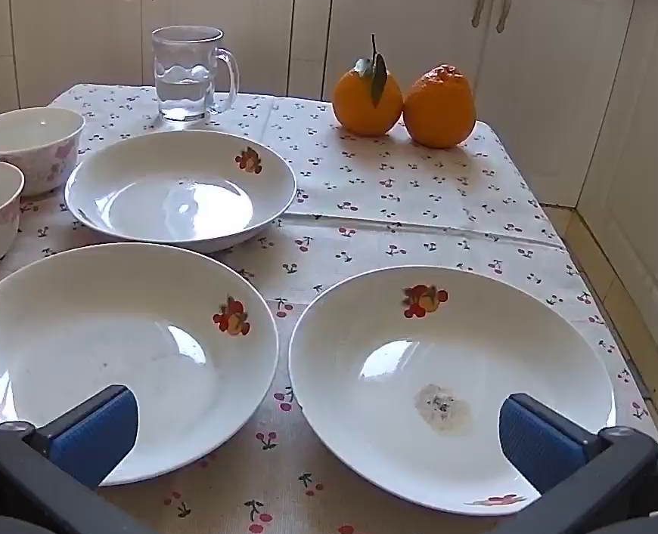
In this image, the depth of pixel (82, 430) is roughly 10 centimetres.
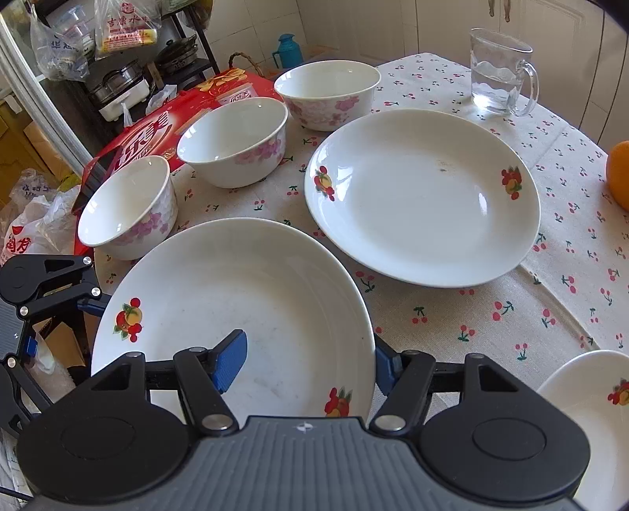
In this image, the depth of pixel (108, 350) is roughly 14 centimetres.
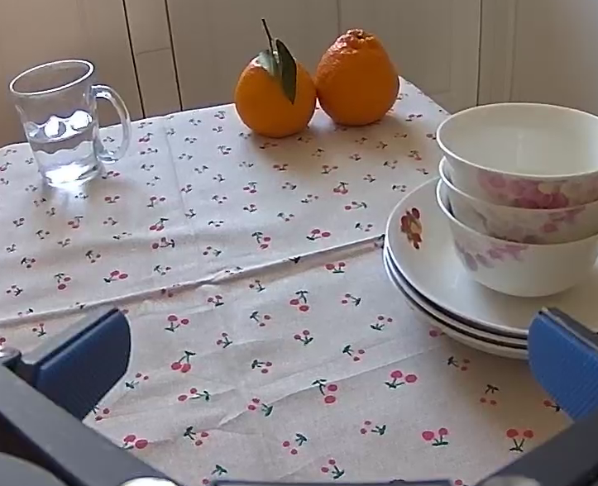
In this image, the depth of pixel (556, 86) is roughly 121 centimetres.
